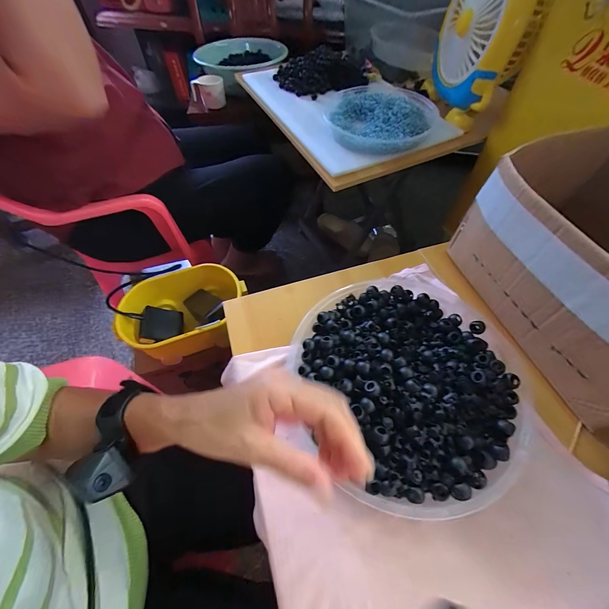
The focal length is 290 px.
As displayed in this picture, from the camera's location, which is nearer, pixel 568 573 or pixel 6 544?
pixel 6 544

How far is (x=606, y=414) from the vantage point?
0.268 m

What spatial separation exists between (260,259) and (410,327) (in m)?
0.646

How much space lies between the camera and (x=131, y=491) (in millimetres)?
353

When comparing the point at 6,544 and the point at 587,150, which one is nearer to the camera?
the point at 6,544

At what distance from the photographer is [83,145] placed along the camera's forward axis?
470mm

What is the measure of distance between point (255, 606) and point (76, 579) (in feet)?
0.585

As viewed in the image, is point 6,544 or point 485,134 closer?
point 6,544

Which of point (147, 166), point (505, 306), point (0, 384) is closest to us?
point (0, 384)

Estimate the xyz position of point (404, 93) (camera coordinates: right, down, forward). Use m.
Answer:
(0.215, -0.452, 0.617)

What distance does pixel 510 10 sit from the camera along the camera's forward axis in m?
0.474

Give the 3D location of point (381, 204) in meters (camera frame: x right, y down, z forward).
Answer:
(0.310, -0.406, 1.165)

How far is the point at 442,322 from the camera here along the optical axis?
336mm

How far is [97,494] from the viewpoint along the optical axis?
0.206 m

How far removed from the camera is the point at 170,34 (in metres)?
1.227

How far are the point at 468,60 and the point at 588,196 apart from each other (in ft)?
1.155

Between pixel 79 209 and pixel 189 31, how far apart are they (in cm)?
112.2

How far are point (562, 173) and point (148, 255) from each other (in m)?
0.813

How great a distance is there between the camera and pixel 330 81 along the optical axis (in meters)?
0.700

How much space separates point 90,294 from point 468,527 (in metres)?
1.200

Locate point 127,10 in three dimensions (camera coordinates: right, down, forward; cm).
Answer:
(-78.0, -129.9, 127.0)

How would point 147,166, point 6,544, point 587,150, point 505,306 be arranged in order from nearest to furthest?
point 6,544, point 505,306, point 587,150, point 147,166

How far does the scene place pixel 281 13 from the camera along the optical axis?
46.58 inches
